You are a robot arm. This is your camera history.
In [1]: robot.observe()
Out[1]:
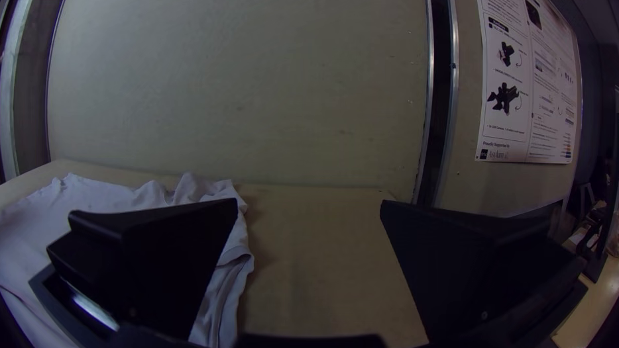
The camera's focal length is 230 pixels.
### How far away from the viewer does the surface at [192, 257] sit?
69 mm.

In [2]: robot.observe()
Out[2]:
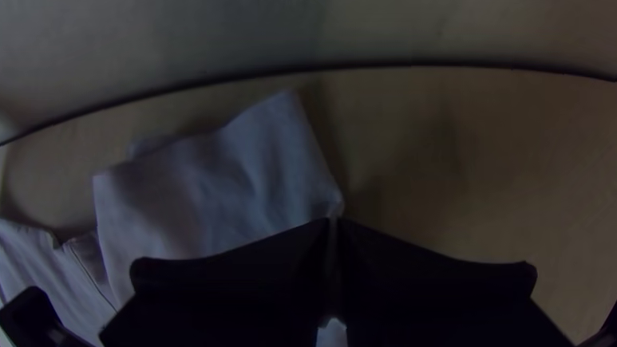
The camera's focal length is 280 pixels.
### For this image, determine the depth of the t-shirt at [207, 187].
127 mm.

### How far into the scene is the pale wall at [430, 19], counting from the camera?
114 mm.

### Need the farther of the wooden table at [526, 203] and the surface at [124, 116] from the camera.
The surface at [124, 116].

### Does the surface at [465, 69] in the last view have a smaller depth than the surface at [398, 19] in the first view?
Yes.

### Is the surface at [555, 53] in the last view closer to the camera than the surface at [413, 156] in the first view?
Yes.

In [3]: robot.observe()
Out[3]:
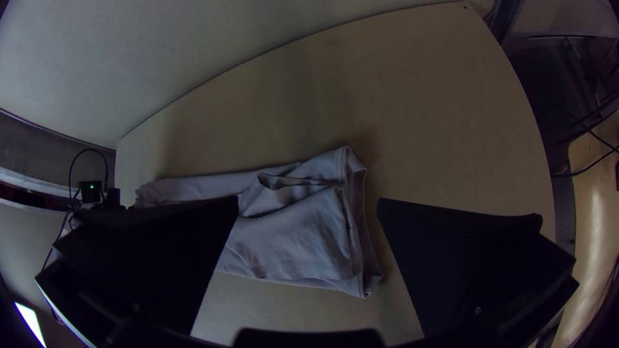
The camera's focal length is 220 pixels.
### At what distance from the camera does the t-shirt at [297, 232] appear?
296 mm.

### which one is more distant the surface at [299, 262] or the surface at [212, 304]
The surface at [212, 304].

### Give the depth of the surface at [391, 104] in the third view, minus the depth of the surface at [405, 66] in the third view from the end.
-197 mm.

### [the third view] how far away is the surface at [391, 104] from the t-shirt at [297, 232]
235 mm.

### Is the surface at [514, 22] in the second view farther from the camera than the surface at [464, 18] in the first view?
No.

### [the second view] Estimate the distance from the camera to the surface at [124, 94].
171 mm.

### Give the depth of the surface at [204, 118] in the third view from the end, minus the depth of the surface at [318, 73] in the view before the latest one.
384 mm.

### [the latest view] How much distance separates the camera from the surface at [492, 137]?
249 mm.

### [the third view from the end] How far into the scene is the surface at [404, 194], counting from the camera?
618 mm.

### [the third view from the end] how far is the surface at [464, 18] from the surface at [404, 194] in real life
587 mm.

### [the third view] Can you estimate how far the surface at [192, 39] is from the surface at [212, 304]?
557 mm.

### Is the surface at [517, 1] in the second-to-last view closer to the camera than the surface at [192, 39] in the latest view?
Yes.

